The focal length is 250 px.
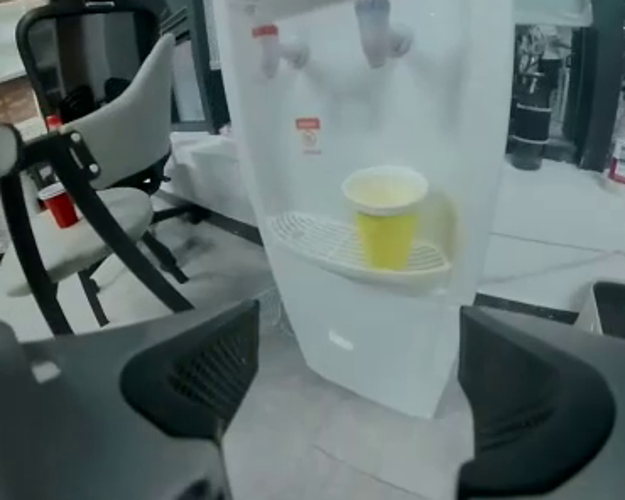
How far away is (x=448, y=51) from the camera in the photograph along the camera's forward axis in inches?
5.25

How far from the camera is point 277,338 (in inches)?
29.06

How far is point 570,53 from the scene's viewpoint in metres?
0.336

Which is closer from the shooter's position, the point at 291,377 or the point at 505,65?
the point at 505,65

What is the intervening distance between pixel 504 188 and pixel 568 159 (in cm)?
26.6

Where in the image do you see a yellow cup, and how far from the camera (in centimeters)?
[387, 217], 21.5 centimeters

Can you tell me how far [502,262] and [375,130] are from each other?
51.1cm

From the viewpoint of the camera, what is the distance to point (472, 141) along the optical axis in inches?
5.86

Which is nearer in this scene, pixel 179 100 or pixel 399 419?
pixel 399 419

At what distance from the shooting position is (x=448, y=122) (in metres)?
0.167

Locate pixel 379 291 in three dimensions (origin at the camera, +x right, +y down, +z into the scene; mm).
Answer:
(77, 51, 301)

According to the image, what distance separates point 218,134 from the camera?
127.5cm

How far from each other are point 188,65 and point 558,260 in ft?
6.871

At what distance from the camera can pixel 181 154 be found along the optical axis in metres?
1.140

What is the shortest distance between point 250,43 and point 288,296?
0.367 m

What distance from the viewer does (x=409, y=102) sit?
0.178m

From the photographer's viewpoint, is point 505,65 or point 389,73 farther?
point 389,73

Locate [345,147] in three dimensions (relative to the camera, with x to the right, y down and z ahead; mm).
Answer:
(32, -104, 245)

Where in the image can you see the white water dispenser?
[360,10]
